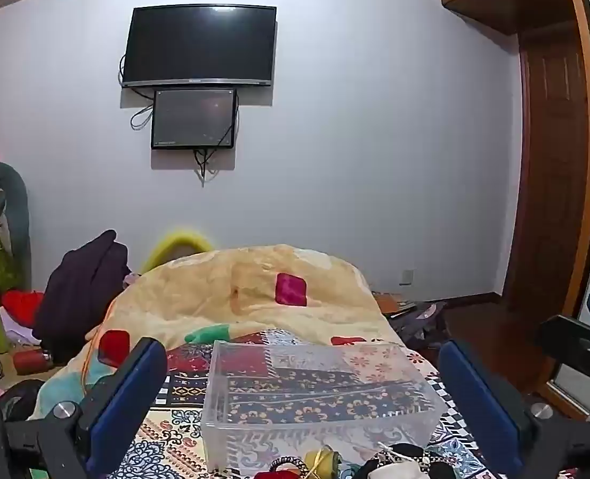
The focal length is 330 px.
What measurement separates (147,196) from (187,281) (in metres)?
0.879

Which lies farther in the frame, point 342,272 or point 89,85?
point 89,85

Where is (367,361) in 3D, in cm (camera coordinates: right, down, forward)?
(10.4, 17.6, 44.4)

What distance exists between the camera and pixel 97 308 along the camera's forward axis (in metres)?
0.725

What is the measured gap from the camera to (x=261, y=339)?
601 mm

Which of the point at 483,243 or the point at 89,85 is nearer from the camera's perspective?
the point at 89,85

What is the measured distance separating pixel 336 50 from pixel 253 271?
1.330m

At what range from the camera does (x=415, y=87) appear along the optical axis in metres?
1.672

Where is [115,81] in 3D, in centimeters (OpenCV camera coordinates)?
(-89.7, -79.4, 132.3)

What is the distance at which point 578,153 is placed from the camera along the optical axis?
4.467 ft

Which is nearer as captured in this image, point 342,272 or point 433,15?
point 342,272

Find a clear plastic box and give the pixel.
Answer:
(320,399)

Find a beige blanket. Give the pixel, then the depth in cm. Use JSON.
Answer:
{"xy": [245, 287], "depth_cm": 81.7}

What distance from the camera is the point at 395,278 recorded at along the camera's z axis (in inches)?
75.68

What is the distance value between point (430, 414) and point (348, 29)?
1822mm

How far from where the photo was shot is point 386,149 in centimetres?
172.0

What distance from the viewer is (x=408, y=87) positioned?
166.2 cm

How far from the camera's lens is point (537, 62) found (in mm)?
1561

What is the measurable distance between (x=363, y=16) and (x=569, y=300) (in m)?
1.763
